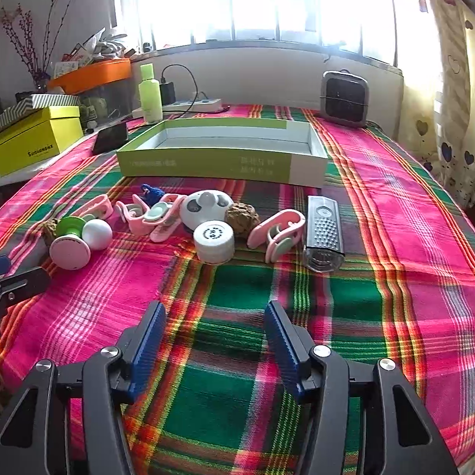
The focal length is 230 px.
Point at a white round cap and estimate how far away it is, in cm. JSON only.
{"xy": [213, 237], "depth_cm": 15.3}
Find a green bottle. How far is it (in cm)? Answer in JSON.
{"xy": [150, 95], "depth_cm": 44.6}
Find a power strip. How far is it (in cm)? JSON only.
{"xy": [202, 105], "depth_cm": 52.3}
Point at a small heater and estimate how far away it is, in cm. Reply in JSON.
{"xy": [343, 100], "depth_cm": 38.9}
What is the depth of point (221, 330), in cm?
12.1
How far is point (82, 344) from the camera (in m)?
0.119
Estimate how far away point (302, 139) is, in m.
0.316
